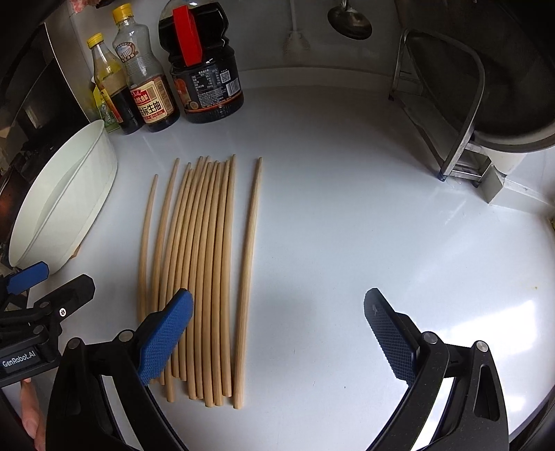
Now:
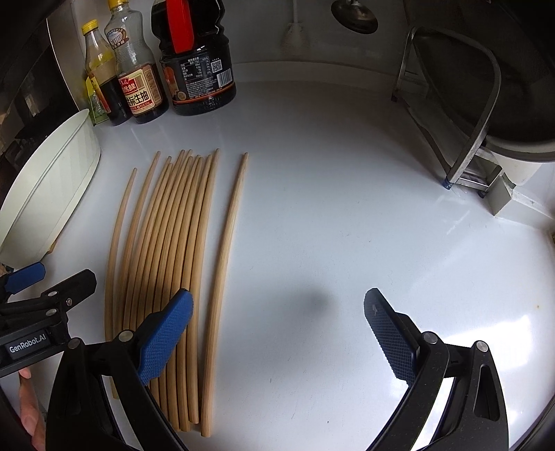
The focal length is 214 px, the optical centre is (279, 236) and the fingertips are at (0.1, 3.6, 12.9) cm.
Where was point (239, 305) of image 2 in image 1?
[263, 299]
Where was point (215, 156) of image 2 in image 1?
[232, 161]
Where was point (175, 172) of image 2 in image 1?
[197, 177]
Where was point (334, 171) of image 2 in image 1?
[339, 172]
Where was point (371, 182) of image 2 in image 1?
[372, 180]
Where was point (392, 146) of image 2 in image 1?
[390, 145]
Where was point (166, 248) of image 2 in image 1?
[195, 248]
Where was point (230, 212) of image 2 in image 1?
[251, 212]
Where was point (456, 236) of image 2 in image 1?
[452, 225]
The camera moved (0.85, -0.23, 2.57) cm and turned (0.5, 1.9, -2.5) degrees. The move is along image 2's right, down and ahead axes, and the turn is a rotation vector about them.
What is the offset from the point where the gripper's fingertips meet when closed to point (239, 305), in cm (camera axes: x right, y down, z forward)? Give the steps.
Match in image 1: (263, 299)
Lens distortion: too large to triangulate
Estimated depth ≈ 13.3 cm
Right of the camera ≈ -2.6 cm
Down from the camera ≈ 4.5 cm
Offset = (right, down, depth) − fingertips = (-2.6, 4.5, 13.3) − (0.1, 3.6, 12.9) = (-2.7, 0.9, 0.4) cm
Between the fingers? maybe
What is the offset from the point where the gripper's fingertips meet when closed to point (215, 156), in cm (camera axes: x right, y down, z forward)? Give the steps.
Match in image 1: (232, 161)
Lens distortion: too large to triangulate
Estimated depth ≈ 19.9 cm
Right of the camera ≈ -6.5 cm
Down from the camera ≈ -8.1 cm
Offset = (right, down, depth) − fingertips = (-6.5, -8.1, 19.9) − (0.1, 3.6, 12.9) = (-6.6, -11.7, 7.0) cm
Between the fingers? no
